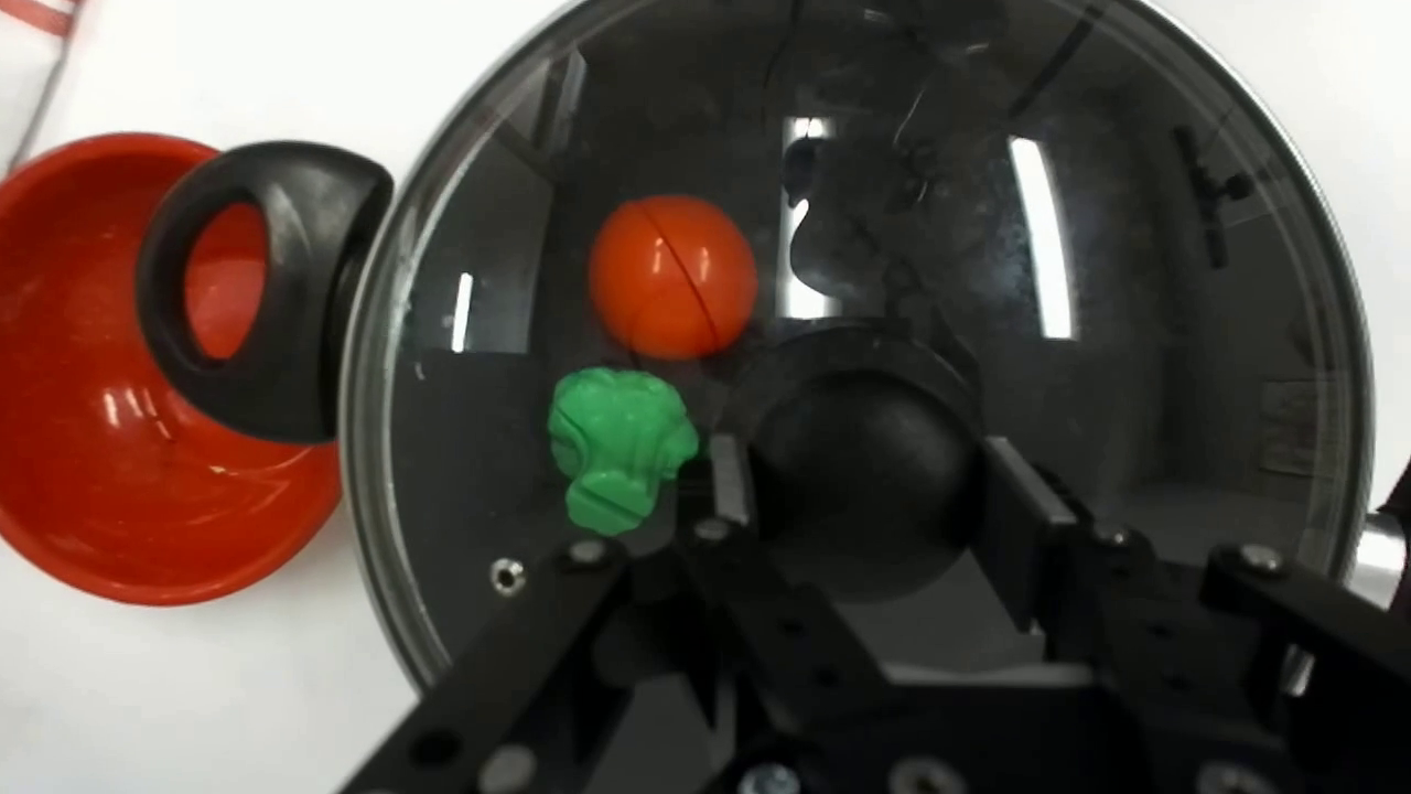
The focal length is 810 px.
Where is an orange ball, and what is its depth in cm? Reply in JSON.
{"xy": [674, 279], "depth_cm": 21.2}
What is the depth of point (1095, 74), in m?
0.196
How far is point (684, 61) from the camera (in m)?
0.204
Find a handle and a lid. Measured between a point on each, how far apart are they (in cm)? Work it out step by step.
Handle: at (315, 189), depth: about 21.6 cm
Lid: at (756, 200), depth: about 21.3 cm
Gap across the image: about 11.8 cm
Depth gap = 21.6 - 21.3 = 0.3 cm
Straight-line distance = sqrt(gap across the image^2 + depth gap^2) = sqrt(11.8^2 + 0.3^2) = 11.8 cm
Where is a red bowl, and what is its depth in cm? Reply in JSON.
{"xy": [159, 508], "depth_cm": 31.4}
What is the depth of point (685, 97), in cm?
20.6
